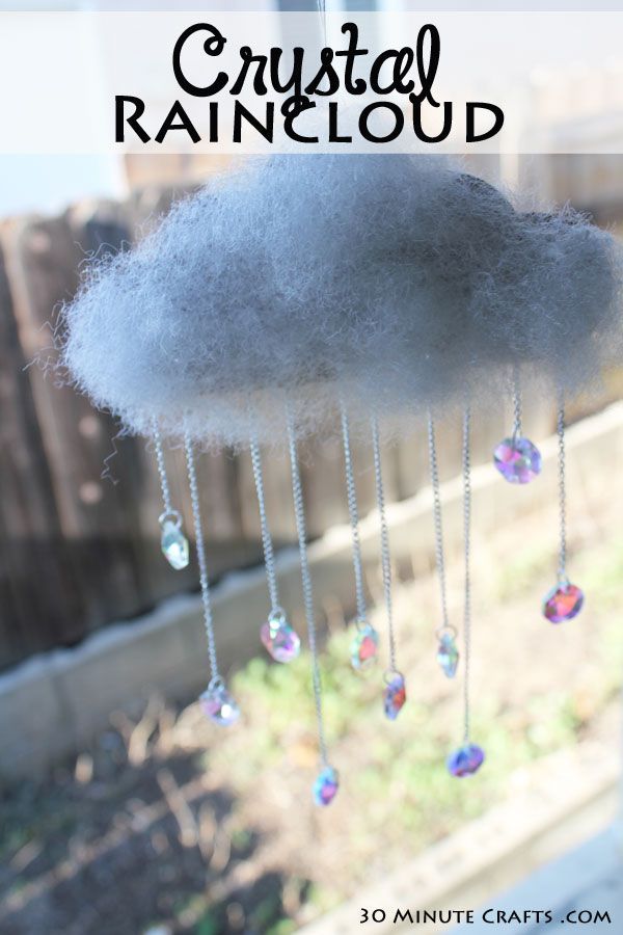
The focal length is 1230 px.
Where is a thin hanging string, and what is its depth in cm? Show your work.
Pixel: (305, 587)
Edge pixels: (290, 412), (324, 765)
Size in pixels = √((324 − 290)² + (765 − 412)²) = 355 px
Real size ≈ 11.0 cm
Distance from the camera = focal length × real size ÷ size in pixels = 1230 × 11.0 ÷ 355 = 38.1 cm
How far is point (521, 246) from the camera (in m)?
0.32
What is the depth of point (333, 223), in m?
0.31
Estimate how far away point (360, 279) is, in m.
0.31
